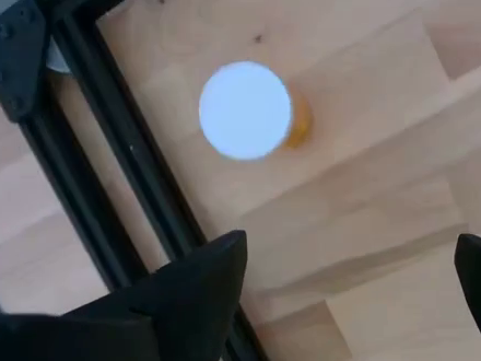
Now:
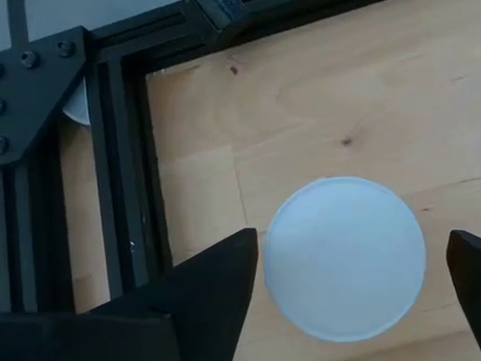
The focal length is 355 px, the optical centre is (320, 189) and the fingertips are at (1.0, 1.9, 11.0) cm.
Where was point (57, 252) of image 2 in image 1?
[85, 168]
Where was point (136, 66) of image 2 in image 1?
[84, 15]
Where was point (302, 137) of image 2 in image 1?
[225, 43]
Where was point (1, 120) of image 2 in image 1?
[7, 84]
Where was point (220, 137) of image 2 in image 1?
[166, 57]
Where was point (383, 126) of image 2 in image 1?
[279, 21]
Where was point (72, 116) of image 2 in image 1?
[55, 68]
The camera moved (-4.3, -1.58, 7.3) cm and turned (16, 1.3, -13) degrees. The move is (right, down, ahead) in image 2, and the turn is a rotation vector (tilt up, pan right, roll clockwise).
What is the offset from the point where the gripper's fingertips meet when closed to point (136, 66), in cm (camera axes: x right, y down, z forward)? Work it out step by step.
Same point in image 1: (84, 15)
Lens distortion: small, but the point shifts too little to triangulate reliably
Depth ≈ 18.5 cm
Right of the camera = (x - centre x) * depth / focal length = (136 - 320) * 18.5 / 355 = -9.6 cm
Down from the camera = (y - centre y) * depth / focal length = (66 - 189) * 18.5 / 355 = -6.4 cm
From the fingertips = (right, down, depth) - fingertips = (-9.6, -6.4, 18.5) - (1.0, 1.9, 11.0) = (-10.6, -8.3, 7.5) cm
Between the fingers? no
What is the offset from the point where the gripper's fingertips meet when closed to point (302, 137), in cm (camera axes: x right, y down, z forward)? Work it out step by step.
Same point in image 1: (225, 43)
Lens distortion: small
Without the rotation = (225, 43) rotated by (-16, -1.3, 13) degrees = (246, 131)
Shift in x = 246 - 302 = -56 px
Pixels from centre = 246 - 320 = -74 px
Depth = (focal length * move right - pixels from centre * move ahead) / shift = (355 * (-4.3) - (-74) * 7.3) / (-56) = (-1526.5 - (-540.2)) / (-56) = -986.3 / (-56) = 17.6 cm
Right of the camera = (x - centre x) * depth / focal length = (302 - 320) * 17.6 / 355 = -0.9 cm
Down from the camera = (y - centre y) * depth / focal length = (137 - 189) * 17.6 / 355 = -2.6 cm
From the fingertips = (right, down, depth) - fingertips = (-0.9, -2.6, 17.6) - (1.0, 1.9, 11.0) = (-1.9, -4.5, 6.6) cm
Between the fingers? no
